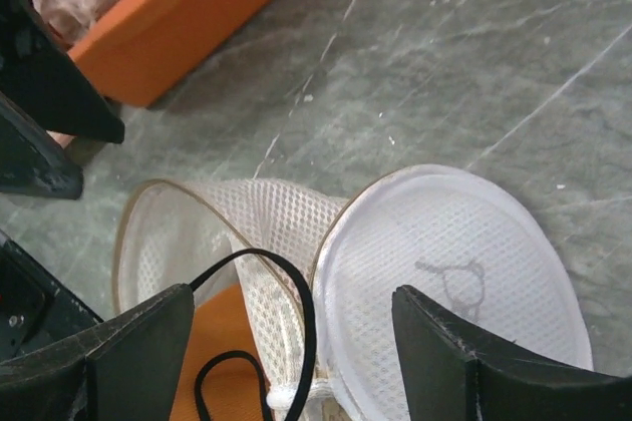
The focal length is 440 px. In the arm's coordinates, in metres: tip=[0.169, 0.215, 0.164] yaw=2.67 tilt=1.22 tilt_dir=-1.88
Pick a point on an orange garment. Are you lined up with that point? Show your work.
Orange garment: at (222, 335)
Where the gripper would land if lowered straight down: (349, 315)
Gap right in the image: about -0.089 m
Gap up in the image: about -0.003 m
Image right, in the arm's axes = (cos(yaw), sin(yaw)) = (cos(2.67), sin(2.67)) = (-0.891, 0.454)
Image up, in the arm's axes = (-sin(yaw), cos(yaw)) = (-0.454, -0.891)
Move = gap right * image right + gap up * image up = -0.089 * (-0.891, 0.454) + (-0.003) * (-0.454, -0.891) = (0.081, -0.038) m
New position = tip + move = (0.169, 0.215) + (0.081, -0.038) = (0.250, 0.177) m
Distance to move = sqrt(0.081^2 + (-0.038)^2) = 0.089 m
Lined up (within 0.02 m)? 0.089 >= 0.02, so no
